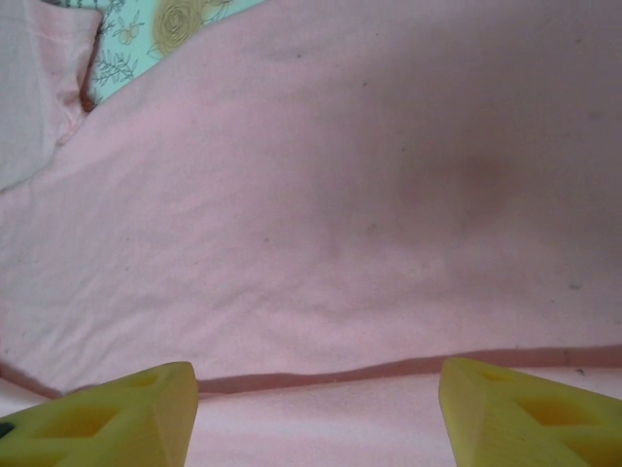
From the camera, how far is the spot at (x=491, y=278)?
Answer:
0.142 metres
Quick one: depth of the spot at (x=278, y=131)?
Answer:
0.187 metres
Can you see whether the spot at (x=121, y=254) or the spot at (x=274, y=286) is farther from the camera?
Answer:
The spot at (x=121, y=254)
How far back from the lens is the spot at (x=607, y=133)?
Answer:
0.126 metres
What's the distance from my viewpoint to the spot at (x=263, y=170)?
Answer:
0.191 metres
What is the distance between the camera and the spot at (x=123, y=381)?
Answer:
0.079 metres
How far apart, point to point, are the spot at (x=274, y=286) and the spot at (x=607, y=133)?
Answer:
0.145 metres
